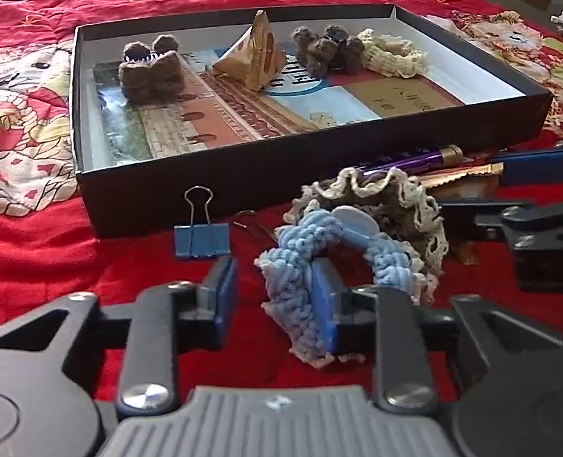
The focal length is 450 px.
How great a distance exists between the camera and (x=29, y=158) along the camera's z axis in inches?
9.84

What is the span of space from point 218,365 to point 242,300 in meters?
0.03

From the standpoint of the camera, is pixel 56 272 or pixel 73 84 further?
pixel 73 84

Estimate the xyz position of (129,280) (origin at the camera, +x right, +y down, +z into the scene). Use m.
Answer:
(-0.067, 0.025, 0.193)

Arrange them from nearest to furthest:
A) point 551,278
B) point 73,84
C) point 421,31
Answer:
point 551,278
point 73,84
point 421,31

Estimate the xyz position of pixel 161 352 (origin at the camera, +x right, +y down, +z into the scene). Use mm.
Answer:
(-21, 23, 77)

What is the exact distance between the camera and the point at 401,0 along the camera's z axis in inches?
22.03

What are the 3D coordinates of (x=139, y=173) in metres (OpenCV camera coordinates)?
(-0.062, -0.023, 0.189)

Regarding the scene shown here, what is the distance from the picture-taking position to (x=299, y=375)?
0.17m

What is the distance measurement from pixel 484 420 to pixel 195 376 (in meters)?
0.12

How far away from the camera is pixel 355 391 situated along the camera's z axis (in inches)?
2.59

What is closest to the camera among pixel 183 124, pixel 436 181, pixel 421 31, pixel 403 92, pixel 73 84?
pixel 436 181

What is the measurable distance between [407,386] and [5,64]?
0.44 metres

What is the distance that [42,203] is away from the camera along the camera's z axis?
224 mm

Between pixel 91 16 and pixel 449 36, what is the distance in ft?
1.29

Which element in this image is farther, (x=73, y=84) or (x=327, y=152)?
(x=73, y=84)

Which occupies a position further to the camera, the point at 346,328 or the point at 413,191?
the point at 413,191

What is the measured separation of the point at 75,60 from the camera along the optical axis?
271mm

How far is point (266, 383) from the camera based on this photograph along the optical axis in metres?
0.16

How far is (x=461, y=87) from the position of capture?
346 mm

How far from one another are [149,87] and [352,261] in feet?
0.63

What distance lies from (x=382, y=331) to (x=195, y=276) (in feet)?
0.41

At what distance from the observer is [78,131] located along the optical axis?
0.22 m
